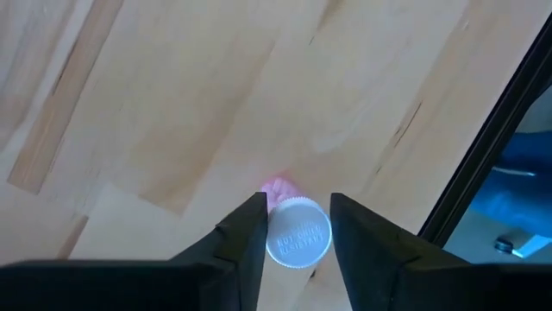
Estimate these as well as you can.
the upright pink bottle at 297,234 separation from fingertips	1 cm
